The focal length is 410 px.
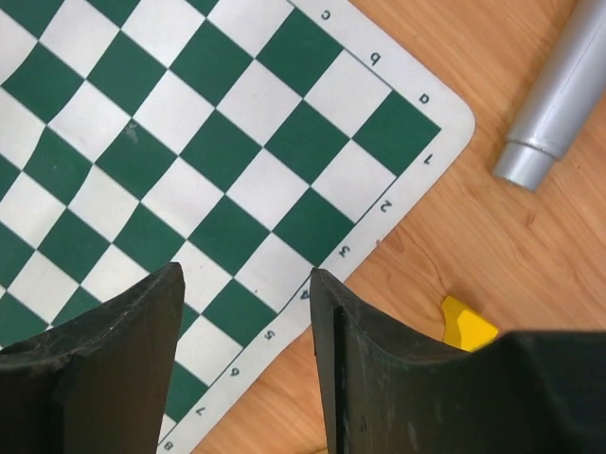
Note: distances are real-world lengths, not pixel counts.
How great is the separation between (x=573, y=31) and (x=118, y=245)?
28.3 centimetres

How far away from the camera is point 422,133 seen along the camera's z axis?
0.247 metres

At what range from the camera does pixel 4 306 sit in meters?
0.256

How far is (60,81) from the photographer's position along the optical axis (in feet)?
0.770

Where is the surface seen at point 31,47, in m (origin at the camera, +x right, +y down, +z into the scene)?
(-0.166, -0.110, 0.231)

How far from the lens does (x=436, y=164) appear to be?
0.251 metres

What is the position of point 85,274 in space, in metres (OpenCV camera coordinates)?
(-0.144, 0.032, 0.254)

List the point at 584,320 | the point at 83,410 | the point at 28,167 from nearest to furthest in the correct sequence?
the point at 83,410, the point at 28,167, the point at 584,320

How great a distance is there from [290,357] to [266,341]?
0.019 m

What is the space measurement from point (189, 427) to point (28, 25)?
0.922ft

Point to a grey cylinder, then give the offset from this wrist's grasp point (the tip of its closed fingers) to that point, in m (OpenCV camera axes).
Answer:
(568, 76), offset (0.156, -0.094, 0.072)

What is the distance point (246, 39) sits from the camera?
0.235 metres

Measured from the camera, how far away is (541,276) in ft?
0.868

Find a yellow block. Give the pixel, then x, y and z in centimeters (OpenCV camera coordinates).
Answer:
[465, 325], at (9.2, 5.7, 24.3)

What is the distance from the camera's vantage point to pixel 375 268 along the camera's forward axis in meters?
0.261

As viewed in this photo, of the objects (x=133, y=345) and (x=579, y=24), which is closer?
(x=133, y=345)

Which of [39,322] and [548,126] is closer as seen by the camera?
[548,126]

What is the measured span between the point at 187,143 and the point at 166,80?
3.9cm

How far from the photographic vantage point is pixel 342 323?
0.091 m
